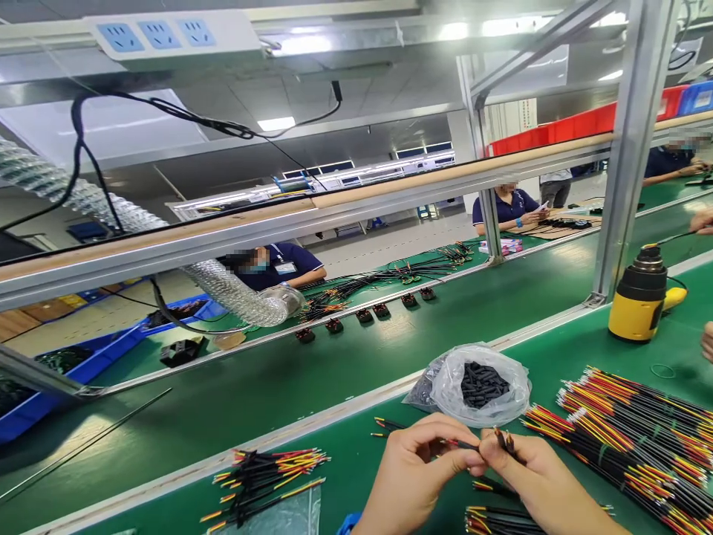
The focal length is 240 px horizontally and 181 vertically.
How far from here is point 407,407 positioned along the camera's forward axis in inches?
17.65

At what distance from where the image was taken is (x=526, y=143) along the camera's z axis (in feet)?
1.779

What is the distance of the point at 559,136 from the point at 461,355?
67.8cm

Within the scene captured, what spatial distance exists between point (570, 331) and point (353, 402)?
0.532 metres

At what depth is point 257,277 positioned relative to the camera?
4.288ft

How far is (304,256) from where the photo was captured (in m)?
1.375

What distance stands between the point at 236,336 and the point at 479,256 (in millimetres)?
1073

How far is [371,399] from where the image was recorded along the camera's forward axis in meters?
0.509

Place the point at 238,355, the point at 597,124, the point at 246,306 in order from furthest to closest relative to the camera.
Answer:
the point at 238,355 → the point at 246,306 → the point at 597,124

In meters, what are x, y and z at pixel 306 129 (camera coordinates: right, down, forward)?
(-0.171, -0.675, 0.946)

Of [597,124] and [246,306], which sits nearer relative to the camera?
[597,124]

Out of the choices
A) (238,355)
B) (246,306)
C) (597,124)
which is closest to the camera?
(597,124)

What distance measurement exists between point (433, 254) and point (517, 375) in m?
0.930

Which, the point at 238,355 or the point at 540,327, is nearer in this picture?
the point at 540,327

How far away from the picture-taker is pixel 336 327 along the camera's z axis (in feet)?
2.696

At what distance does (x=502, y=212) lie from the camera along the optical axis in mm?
1252

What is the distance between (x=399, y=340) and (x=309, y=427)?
1.141ft

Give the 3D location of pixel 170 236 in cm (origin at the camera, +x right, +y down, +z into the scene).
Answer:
(-21.9, -5.1, 35.6)

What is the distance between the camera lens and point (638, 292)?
0.318 m

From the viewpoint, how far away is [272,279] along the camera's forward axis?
132.9cm

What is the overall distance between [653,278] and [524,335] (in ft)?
0.971

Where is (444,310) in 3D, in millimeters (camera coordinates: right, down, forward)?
(305, 197, 774)
